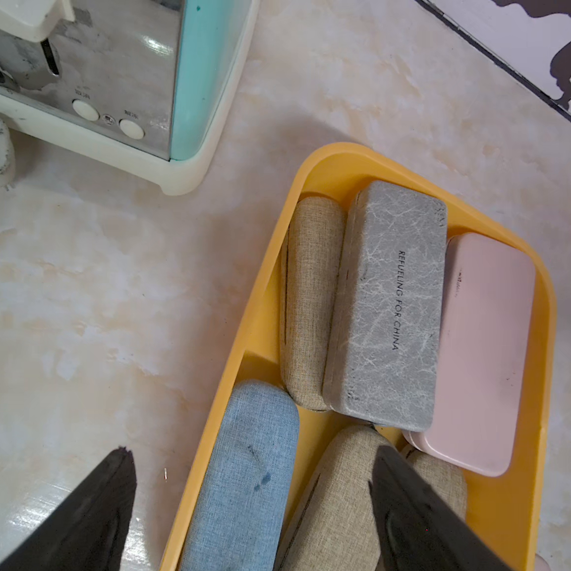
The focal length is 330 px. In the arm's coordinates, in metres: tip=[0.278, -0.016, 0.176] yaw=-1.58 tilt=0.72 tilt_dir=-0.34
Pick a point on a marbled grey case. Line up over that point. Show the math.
Marbled grey case: pixel (389, 289)
Where the gripper would land: (188, 402)
Gap right in the image ≈ 0.127 m
Gap up in the image ≈ 0.073 m
Image right, in the arm's axes = (cos(yaw), sin(yaw)) = (cos(-1.58), sin(-1.58)) = (-0.009, -1.000)
Image up, in the arm's axes = (-sin(yaw), cos(yaw)) = (1.000, -0.009)
Move = gap right × image right + gap up × image up = 0.127 × (-0.009, -1.000) + 0.073 × (1.000, -0.009) = (0.072, -0.128) m
New position = tip + move = (0.278, -0.016) + (0.072, -0.128) = (0.350, -0.144) m
Length of the move = √(0.072² + (-0.128)²) = 0.147 m
Lined up to begin with (within 0.02 m)? 0.147 ≥ 0.02, so no
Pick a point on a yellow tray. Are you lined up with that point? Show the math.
Yellow tray: pixel (337, 170)
Where the gripper would land: (188, 402)
Gap right in the image ≈ 0.102 m
Gap up in the image ≈ 0.160 m
Image right, in the arm's axes = (cos(yaw), sin(yaw)) = (cos(-1.58), sin(-1.58)) = (-0.009, -1.000)
Image up, in the arm's axes = (-sin(yaw), cos(yaw)) = (1.000, -0.009)
Move = gap right × image right + gap up × image up = 0.102 × (-0.009, -1.000) + 0.160 × (1.000, -0.009) = (0.159, -0.103) m
New position = tip + move = (0.278, -0.016) + (0.159, -0.103) = (0.437, -0.119) m
Length of the move = √(0.159² + (-0.103)²) = 0.189 m
Lined up (within 0.02 m)? 0.189 ≥ 0.02, so no
